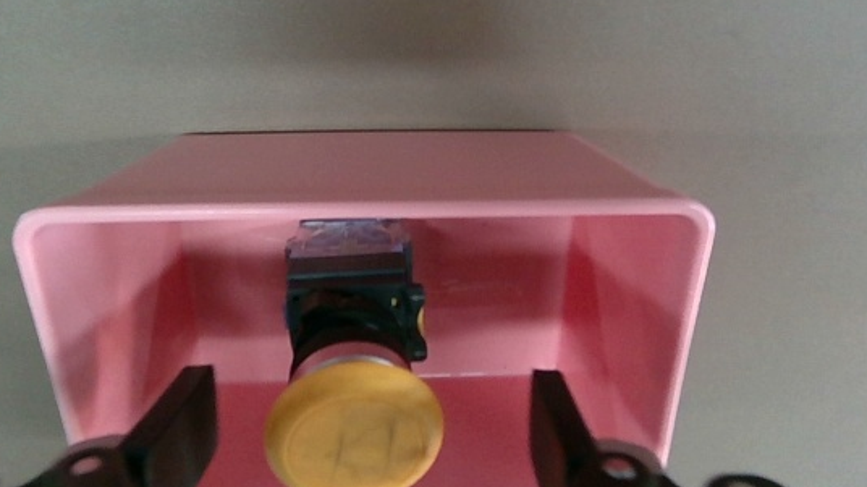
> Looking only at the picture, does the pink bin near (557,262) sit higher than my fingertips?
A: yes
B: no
A
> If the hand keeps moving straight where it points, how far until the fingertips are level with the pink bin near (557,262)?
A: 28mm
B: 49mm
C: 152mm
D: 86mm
B
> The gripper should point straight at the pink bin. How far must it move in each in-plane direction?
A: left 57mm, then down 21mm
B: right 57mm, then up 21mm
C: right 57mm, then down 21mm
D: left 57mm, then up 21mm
B
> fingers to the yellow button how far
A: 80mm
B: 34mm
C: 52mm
B
